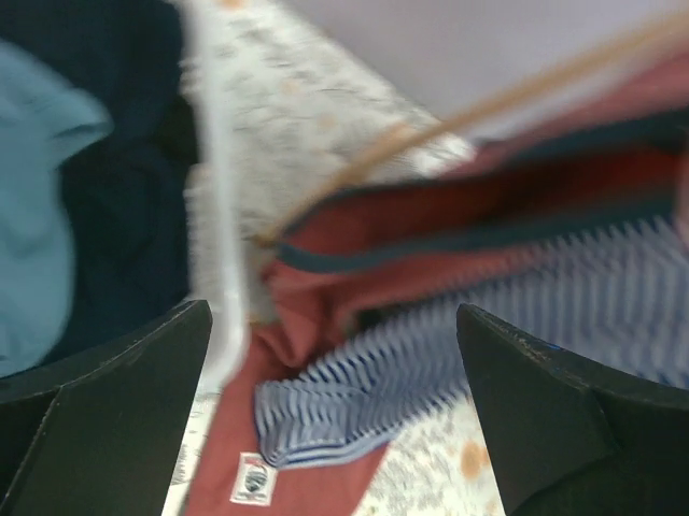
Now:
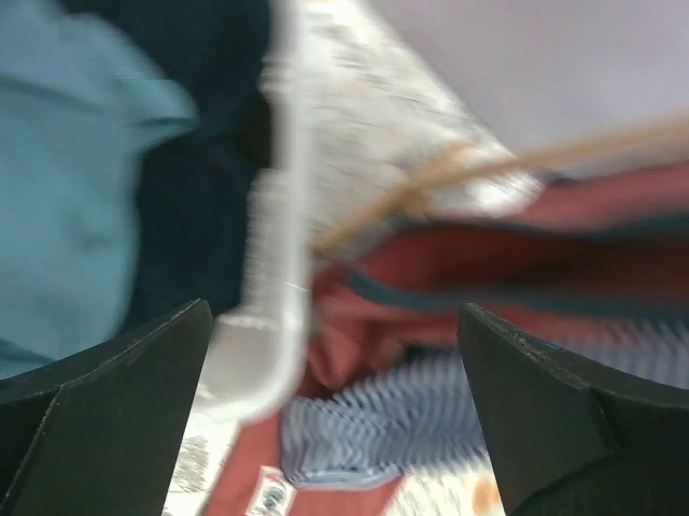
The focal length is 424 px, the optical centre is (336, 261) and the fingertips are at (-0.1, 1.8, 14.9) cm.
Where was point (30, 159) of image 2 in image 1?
out of view
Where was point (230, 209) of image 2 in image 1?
[166, 205]
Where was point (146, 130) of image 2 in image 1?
[66, 139]
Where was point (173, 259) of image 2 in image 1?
[116, 258]
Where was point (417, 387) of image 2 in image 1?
[372, 352]
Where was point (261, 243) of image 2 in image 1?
[200, 235]
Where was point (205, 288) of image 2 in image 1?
[152, 281]
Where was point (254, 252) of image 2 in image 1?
[195, 243]
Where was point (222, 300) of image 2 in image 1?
[171, 291]
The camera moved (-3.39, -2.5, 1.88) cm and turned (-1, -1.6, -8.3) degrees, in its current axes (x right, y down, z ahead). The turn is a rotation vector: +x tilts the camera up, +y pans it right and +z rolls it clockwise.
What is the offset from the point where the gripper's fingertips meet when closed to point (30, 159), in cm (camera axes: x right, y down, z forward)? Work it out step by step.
Same point in image 1: out of view, so can't triangulate
Depth ≈ 18.4 cm
Right of the camera ≈ -13.5 cm
Down from the camera ≈ -4.5 cm
Offset = (right, down, depth) − fingertips = (-13.5, -4.5, 18.4) − (-0.1, 1.8, 14.9) = (-13.4, -6.3, 3.5) cm
Would the fingertips close on that exact spot? no
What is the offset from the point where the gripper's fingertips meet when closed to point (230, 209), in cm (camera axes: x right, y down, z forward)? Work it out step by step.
Same point in image 1: (166, 205)
Lens distortion: small
Corrected for the turn = (166, 205) rotated by (1, 1.6, 8.3) degrees = (189, 175)
Disparity in x = 189 − 230 = -41 px
Pixels from centre = 189 − 336 = -147 px
Depth = (focal length × move right − pixels from centre × move ahead) / disparity = (424 × (-3.39) − (-147) × 1.88) / (-41) = (-1437.36 − (-276.36)) / (-41) = -1161 / (-41) = 28.3 cm
Right of the camera = (x − centre x) × depth / focal length = (230 − 336) × 28.3 / 424 = -7.1 cm
Down from the camera = (y − centre y) × depth / focal length = (209 − 261) × 28.3 / 424 = -3.5 cm
Offset = (right, down, depth) − fingertips = (-7.1, -3.5, 28.3) − (-0.1, 1.8, 14.9) = (-7.0, -5.3, 13.4) cm
Would the fingertips close on that exact spot? no
